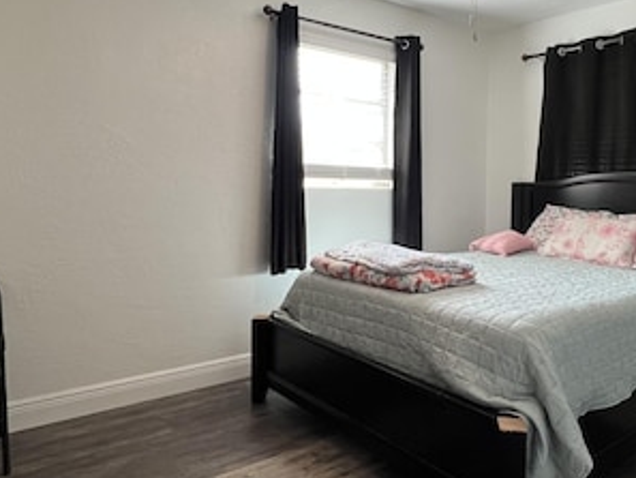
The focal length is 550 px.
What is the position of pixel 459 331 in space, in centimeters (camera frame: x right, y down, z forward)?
(52, 32, 190)

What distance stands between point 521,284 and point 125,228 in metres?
2.04

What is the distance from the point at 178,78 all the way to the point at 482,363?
7.40 ft

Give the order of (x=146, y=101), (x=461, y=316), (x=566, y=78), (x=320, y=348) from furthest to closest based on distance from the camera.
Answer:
(x=566, y=78) → (x=146, y=101) → (x=320, y=348) → (x=461, y=316)

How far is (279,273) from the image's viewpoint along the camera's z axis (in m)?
3.44

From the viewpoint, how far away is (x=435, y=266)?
2.41 metres

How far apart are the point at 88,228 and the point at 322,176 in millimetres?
1388

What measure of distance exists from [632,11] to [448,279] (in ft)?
8.24

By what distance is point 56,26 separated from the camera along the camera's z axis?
2.81m

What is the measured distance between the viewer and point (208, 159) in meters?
3.25

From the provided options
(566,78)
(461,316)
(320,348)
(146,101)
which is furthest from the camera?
(566,78)

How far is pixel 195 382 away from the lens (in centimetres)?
331

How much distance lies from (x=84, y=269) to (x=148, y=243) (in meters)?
0.32

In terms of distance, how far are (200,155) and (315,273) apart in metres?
1.00

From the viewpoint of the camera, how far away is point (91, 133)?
294cm

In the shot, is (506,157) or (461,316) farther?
(506,157)

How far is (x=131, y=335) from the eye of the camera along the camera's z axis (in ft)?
10.2

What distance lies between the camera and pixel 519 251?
3438 millimetres

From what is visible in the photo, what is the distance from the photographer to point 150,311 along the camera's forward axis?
3168mm

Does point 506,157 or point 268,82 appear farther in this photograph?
point 506,157

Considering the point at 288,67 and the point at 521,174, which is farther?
the point at 521,174

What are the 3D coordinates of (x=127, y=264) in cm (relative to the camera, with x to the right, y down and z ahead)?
(-94, 12, 309)

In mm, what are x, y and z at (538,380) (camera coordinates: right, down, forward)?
(715, 449, 1668)
